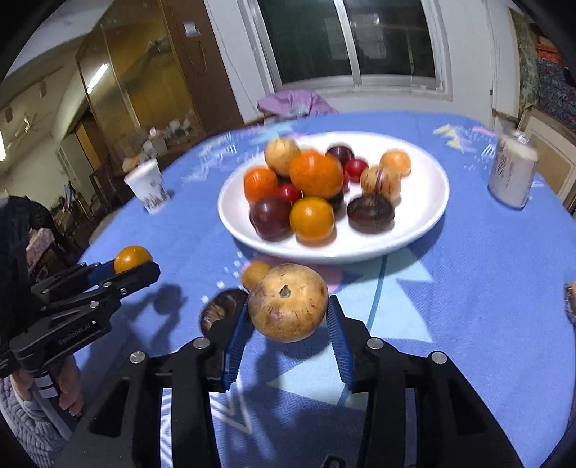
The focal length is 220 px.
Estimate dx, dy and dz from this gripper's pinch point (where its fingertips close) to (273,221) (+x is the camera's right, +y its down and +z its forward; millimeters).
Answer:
(-15, -57, 61)

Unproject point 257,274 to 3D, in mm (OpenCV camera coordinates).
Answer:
(-24, 22, 170)

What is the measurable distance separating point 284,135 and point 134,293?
1.416 ft

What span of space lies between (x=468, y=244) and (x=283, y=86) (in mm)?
1564

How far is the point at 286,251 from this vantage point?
0.156 m

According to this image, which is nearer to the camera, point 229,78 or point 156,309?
point 156,309

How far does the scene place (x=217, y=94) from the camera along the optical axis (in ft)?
3.612

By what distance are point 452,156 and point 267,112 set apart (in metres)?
1.048

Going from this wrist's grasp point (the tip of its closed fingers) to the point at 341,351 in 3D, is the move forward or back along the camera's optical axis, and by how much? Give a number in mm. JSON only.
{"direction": "back", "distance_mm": 47}

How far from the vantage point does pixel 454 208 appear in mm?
197

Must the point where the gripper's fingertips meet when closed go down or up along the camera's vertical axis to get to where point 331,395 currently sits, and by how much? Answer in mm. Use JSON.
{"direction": "down", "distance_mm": 56}

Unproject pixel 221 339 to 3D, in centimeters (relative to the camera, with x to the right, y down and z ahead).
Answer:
(-2.7, 3.8, 8.0)

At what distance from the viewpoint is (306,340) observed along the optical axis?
146mm

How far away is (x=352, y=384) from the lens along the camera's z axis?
0.202ft

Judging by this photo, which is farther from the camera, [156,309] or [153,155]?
[153,155]

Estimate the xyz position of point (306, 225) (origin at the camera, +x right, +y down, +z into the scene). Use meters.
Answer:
(0.013, -0.016, 0.178)

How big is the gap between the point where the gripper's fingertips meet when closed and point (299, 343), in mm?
36

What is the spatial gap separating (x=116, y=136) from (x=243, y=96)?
3.778 feet

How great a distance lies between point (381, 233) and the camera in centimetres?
18.6

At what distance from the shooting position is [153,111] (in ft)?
3.565

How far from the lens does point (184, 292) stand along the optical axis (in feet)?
0.666

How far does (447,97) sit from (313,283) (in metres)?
1.455

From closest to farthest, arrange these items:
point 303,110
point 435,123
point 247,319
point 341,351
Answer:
point 341,351
point 247,319
point 435,123
point 303,110

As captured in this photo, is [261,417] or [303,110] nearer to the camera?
[261,417]

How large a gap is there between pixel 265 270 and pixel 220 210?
0.090 meters

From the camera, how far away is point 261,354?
145 millimetres

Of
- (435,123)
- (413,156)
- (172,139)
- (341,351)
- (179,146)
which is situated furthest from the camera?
(172,139)
